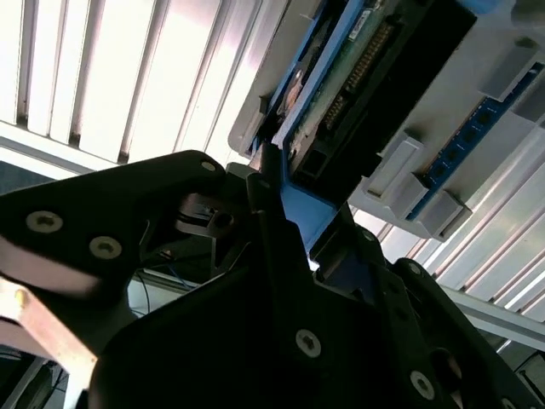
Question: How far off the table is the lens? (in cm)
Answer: 25.7 centimetres

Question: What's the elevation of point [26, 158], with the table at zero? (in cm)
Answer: 0.0 centimetres

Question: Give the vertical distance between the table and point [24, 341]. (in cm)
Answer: 21.2 centimetres

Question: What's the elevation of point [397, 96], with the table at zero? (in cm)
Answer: 15.9 centimetres

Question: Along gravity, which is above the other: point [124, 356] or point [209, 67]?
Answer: Point [124, 356]

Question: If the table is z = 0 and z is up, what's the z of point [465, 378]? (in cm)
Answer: 20.8 centimetres

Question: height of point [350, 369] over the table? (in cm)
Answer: 21.6 centimetres

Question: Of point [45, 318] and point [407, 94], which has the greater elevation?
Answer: Point [45, 318]

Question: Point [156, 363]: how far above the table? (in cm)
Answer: 22.2 centimetres

